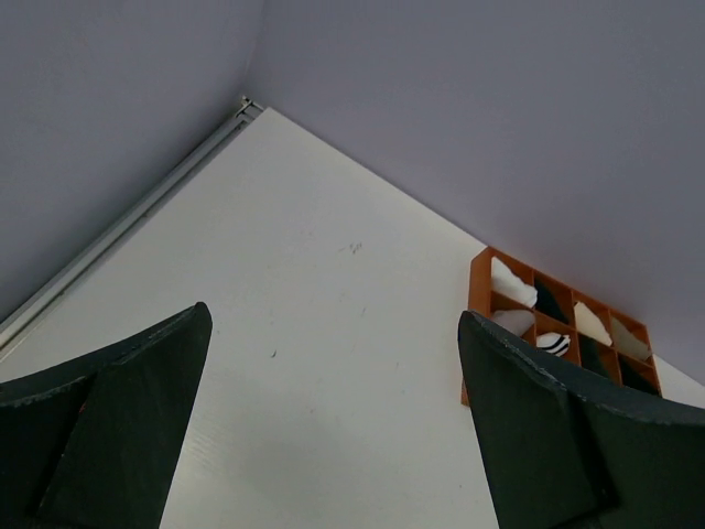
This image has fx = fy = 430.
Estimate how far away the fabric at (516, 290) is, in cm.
66.1
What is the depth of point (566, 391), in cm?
7.9
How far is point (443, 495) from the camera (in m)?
0.51
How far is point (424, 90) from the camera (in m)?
0.62
